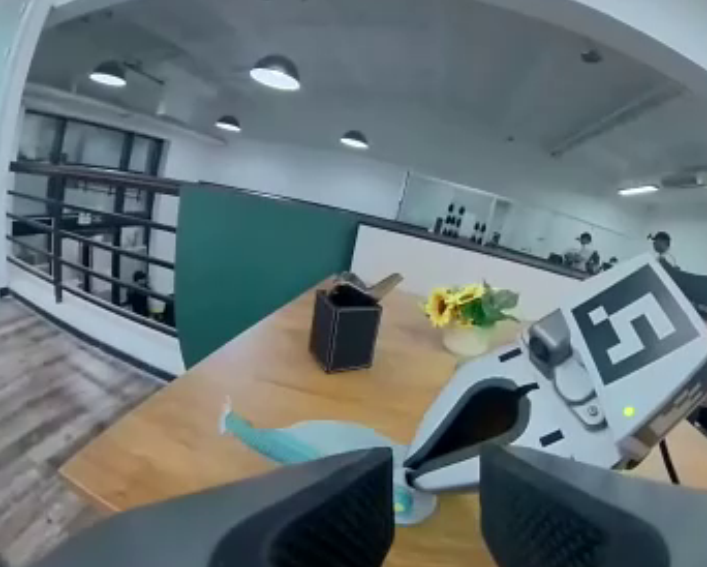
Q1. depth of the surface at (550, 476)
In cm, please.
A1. 7 cm

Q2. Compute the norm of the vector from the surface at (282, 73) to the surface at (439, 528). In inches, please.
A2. 141 in

